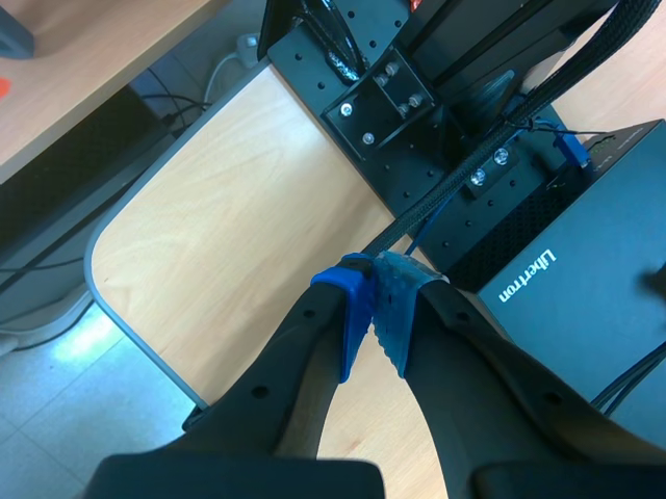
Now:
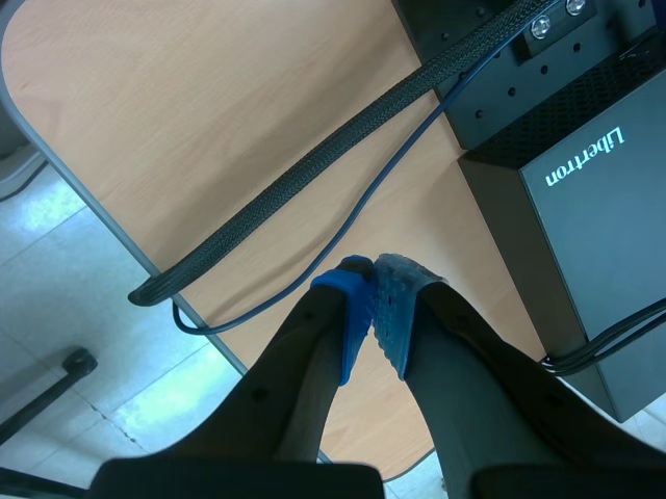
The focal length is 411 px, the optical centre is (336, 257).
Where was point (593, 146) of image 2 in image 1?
[532, 266]
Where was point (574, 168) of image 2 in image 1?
[521, 285]
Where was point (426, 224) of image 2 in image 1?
hidden
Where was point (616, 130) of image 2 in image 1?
[547, 252]
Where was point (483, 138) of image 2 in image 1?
[452, 262]
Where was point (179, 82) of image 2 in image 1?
[213, 259]
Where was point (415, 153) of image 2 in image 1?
hidden
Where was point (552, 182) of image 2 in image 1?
[505, 299]
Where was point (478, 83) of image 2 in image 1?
[439, 222]
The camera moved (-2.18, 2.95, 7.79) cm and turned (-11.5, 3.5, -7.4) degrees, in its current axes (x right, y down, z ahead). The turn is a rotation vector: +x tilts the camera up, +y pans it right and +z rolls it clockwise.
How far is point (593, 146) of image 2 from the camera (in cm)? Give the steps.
In image 1: (532, 266)
Lens distortion: small
With the camera's turn undone = (532, 266) rotated by (11.5, -3.5, 7.4) degrees = (506, 207)
Parallax in x = 506 - 593 = -87 px
Pixels from centre = 506 - 336 = 170 px
Depth = (focal length * move right - pixels from centre * move ahead) / parallax = (411 * (-2.18) - 170 * 7.79) / (-87) = (-895.98 - 1324.3) / (-87) = -2220.28 / (-87) = 25.5 cm
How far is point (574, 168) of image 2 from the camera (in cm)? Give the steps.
In image 1: (521, 285)
Lens distortion: small
With the camera's turn undone = (521, 285) rotated by (11.5, -3.5, 7.4) degrees = (492, 224)
Parallax in x = 492 - 574 = -82 px
Pixels from centre = 492 - 336 = 156 px
Depth = (focal length * move right - pixels from centre * move ahead) / parallax = (411 * (-2.18) - 156 * 7.79) / (-82) = (-895.98 - 1215.24) / (-82) = -2111.22 / (-82) = 25.7 cm
